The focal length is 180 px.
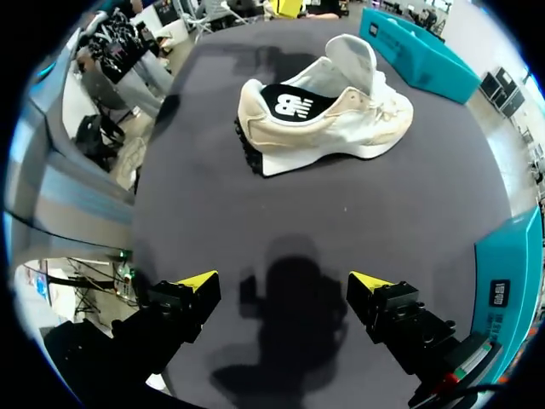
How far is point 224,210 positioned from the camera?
0.788 feet

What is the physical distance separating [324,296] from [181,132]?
37.1 centimetres

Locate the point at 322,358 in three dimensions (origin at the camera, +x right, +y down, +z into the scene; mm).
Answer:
(52, 203, 179)

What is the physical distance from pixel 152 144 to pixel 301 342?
44.9 centimetres

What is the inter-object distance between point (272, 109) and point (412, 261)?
274 millimetres

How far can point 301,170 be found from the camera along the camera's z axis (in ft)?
0.81

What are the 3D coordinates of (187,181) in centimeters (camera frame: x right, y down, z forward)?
(-15.5, -4.5, 25.7)

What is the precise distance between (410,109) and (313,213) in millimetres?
235

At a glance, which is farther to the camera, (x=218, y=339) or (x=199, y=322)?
(x=218, y=339)

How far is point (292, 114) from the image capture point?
0.625ft

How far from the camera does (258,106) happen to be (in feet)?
0.50

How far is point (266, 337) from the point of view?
192 mm

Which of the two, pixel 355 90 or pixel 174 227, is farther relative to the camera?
pixel 174 227

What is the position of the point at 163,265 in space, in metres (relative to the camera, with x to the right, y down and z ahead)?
(-0.190, 0.087, 0.224)

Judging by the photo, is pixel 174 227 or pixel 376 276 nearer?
pixel 376 276

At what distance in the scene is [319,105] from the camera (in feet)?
0.67

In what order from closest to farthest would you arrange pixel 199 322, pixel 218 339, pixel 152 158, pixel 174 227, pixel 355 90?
pixel 199 322, pixel 355 90, pixel 218 339, pixel 174 227, pixel 152 158

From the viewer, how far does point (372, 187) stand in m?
0.23

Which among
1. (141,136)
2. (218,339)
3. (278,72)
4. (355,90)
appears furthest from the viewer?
(141,136)

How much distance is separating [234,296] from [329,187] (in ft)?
0.64

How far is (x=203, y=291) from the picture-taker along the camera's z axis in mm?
81

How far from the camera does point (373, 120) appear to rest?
0.19 metres

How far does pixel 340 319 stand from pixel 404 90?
0.50 m
